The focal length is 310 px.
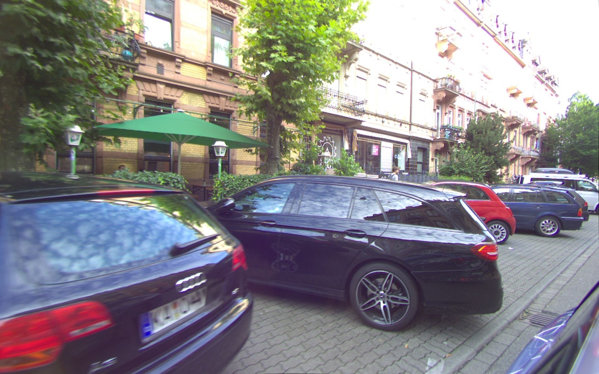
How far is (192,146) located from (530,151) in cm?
4301

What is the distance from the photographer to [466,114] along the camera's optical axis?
90.8ft

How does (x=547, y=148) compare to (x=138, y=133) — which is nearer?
(x=138, y=133)

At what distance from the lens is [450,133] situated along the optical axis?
80.8 ft

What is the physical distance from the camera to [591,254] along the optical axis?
676cm

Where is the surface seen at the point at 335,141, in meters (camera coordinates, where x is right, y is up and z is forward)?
(2.20, 2.24, 17.17)

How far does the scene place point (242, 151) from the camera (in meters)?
13.0

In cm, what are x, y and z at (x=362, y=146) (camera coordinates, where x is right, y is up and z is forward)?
(477, 252, 2226)

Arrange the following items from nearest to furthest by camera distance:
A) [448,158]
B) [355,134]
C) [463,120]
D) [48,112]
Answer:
1. [48,112]
2. [355,134]
3. [448,158]
4. [463,120]

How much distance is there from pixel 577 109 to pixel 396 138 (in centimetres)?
3698

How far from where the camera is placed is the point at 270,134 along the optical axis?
10.3 m

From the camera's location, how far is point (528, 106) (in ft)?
132

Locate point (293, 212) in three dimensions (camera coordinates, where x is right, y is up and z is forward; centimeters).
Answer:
(-2, -32, 353)

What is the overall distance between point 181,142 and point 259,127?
15.0 feet

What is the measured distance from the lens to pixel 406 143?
21311mm

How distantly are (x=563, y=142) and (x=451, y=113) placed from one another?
1177 inches

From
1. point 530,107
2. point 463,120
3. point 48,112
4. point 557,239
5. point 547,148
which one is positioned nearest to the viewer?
point 48,112

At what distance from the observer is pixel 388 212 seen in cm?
325

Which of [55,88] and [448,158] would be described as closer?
[55,88]

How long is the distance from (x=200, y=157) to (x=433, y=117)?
1874 centimetres

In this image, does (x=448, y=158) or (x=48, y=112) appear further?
(x=448, y=158)

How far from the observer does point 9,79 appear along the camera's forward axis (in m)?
6.02

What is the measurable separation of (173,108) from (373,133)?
1214cm
